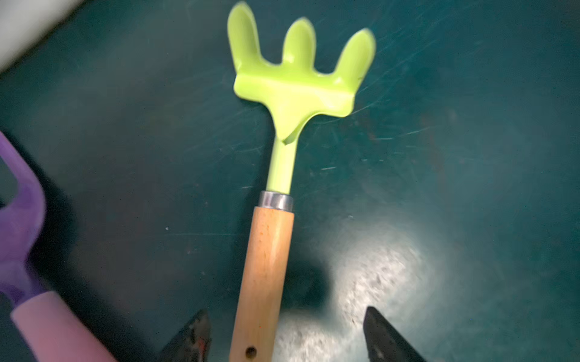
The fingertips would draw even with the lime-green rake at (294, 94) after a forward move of 6.6 centimeters.
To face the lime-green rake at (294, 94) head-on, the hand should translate 0.4 centimeters to the right and 8.2 centimeters up.
